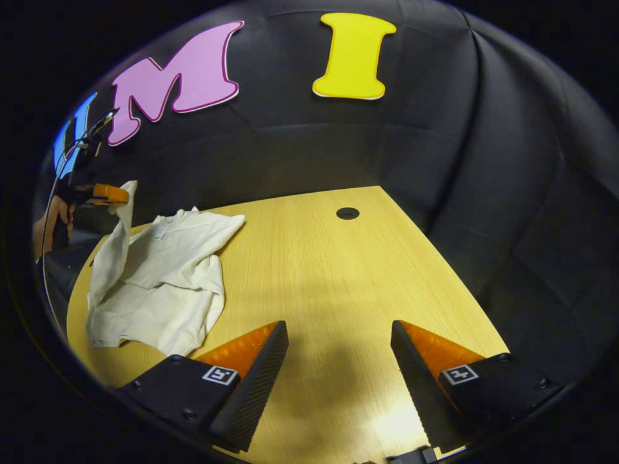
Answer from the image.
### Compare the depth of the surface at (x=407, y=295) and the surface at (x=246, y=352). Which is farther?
the surface at (x=407, y=295)

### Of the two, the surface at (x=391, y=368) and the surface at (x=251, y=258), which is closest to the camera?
the surface at (x=391, y=368)

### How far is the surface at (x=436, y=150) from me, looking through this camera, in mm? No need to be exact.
490 mm

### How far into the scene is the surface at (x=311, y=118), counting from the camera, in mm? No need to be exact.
413 mm

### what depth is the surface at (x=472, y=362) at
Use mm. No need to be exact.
58 mm

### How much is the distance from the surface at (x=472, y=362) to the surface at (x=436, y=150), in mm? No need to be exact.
633 mm

